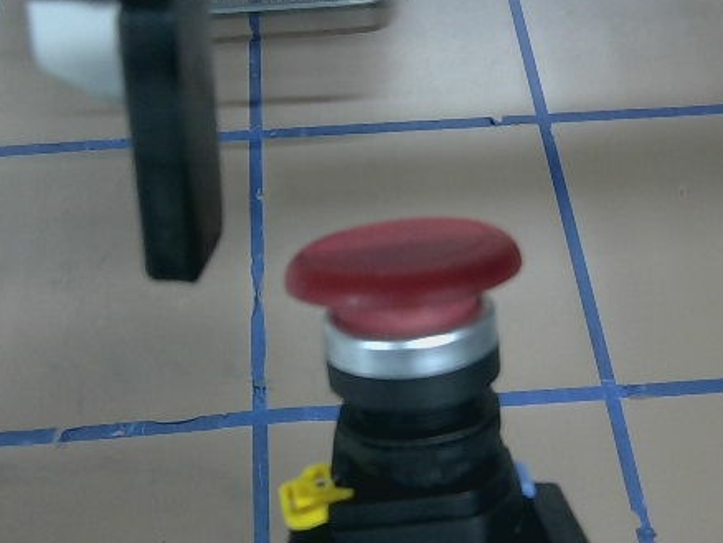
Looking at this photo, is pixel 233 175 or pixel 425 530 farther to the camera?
pixel 233 175

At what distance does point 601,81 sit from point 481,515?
59.6 cm

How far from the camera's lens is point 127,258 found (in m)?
0.57

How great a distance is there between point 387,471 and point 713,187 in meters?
0.56

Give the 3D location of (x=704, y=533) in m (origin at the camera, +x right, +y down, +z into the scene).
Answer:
(0.216, 0.165, 0.482)

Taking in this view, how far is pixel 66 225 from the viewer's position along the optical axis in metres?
0.58

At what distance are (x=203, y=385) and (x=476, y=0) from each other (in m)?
0.43

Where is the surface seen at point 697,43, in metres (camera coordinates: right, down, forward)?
(0.300, -0.204, 0.674)

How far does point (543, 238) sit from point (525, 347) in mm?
92

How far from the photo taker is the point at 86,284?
0.56m

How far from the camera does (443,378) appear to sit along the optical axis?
4.65 inches

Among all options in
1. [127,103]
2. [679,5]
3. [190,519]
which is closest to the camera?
[127,103]

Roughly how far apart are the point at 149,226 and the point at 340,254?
3.0cm

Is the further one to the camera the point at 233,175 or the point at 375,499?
the point at 233,175

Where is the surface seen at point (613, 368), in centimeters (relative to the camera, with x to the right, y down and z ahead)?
(17.5, 6.8, 53.2)

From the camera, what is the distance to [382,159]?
0.61m

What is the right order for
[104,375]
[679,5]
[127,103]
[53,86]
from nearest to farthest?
[127,103] → [104,375] → [53,86] → [679,5]

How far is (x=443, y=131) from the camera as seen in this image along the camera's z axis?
62.7 cm

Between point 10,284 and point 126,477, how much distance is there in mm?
173

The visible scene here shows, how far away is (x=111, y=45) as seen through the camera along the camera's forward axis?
10.2 centimetres

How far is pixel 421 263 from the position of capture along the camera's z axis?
11.5 cm

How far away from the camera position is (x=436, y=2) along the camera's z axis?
69.5cm
